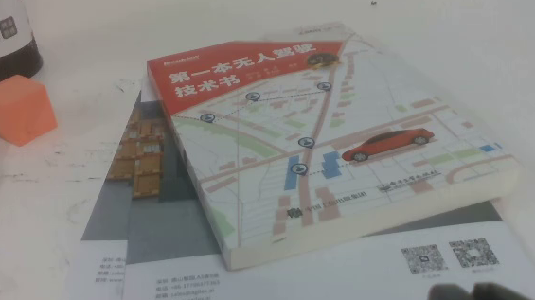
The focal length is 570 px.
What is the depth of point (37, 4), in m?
0.660
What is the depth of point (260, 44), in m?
0.491
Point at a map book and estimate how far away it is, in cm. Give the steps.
Location: (315, 143)
Edge pixels: (186, 167), (446, 96)
Apparent span = sqrt((446 - 186)^2 + (167 - 96)^2) = 270 px
Physical span: about 18.3 cm
Depth = focal length * physical span / apparent span = 570 * 18.3 / 270 = 38.6 cm
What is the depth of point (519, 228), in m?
0.317
